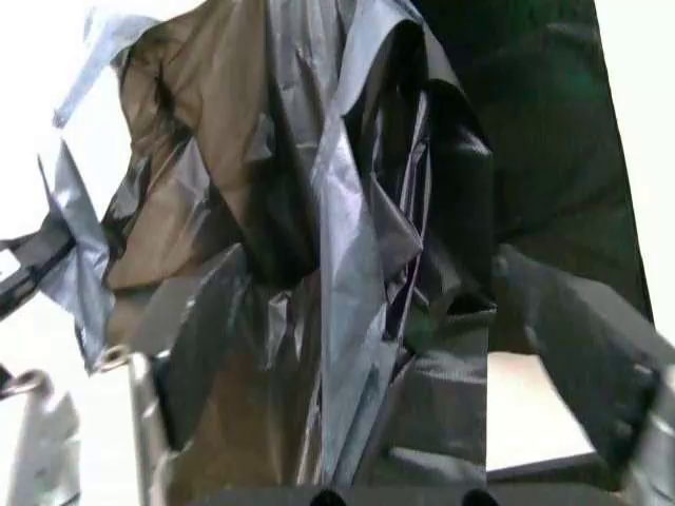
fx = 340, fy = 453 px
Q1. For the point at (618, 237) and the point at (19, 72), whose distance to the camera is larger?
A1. the point at (19, 72)

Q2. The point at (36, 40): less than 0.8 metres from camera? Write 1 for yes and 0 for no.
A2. 1

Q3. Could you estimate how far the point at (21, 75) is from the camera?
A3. 0.361 metres

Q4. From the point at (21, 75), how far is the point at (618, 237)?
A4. 0.566 metres

